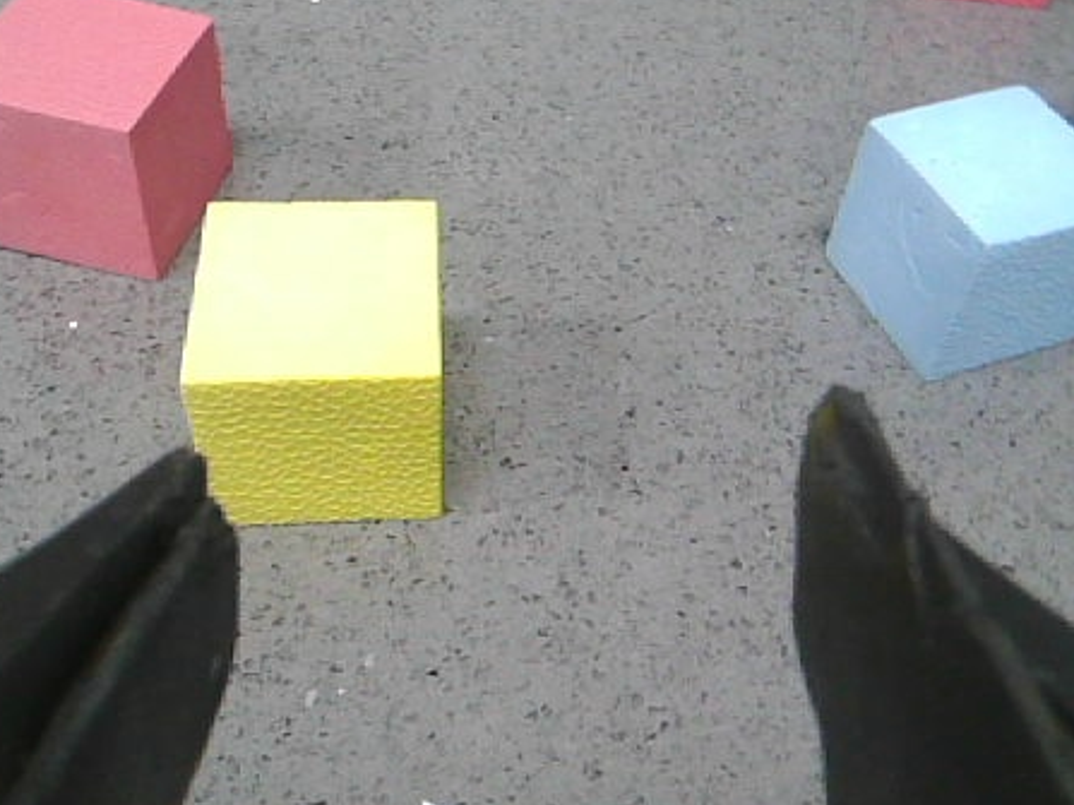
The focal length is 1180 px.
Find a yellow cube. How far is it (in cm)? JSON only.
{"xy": [313, 356], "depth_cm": 27.6}
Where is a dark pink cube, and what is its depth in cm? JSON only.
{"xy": [85, 104], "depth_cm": 33.5}
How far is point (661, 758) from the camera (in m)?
0.276
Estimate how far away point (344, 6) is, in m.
0.490
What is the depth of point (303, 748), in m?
0.273
